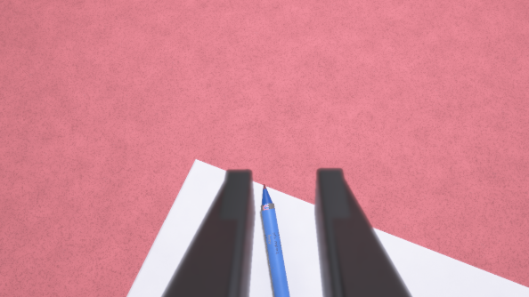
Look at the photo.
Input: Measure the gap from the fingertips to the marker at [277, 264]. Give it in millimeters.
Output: 205 millimeters
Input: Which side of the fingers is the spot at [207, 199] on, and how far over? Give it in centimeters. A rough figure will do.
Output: left 6 centimeters
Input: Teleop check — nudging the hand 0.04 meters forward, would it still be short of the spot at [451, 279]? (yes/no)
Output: yes
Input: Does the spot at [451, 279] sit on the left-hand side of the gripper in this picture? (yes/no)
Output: no
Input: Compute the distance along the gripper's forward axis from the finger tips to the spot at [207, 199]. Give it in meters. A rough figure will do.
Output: 0.15 meters
